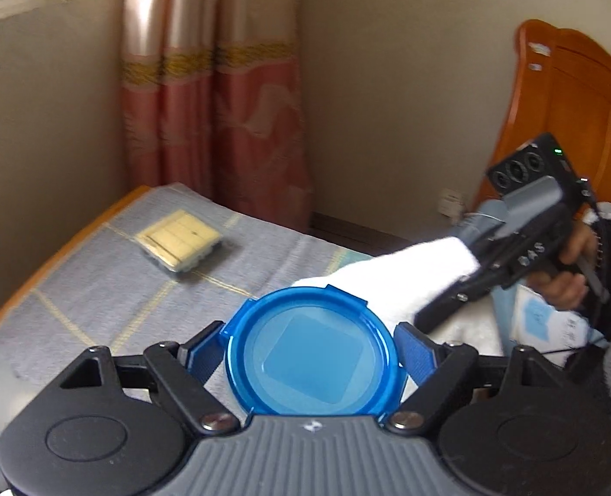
Point (415, 286) has a depth from the camera of 0.218 m.
The distance between the lens and point (207, 14) is 0.542 m.
Ranking point (293, 326) and point (441, 355) by depth, the farther comes out as point (293, 326).
In camera coordinates, point (305, 112) has a depth of 1.088 m.
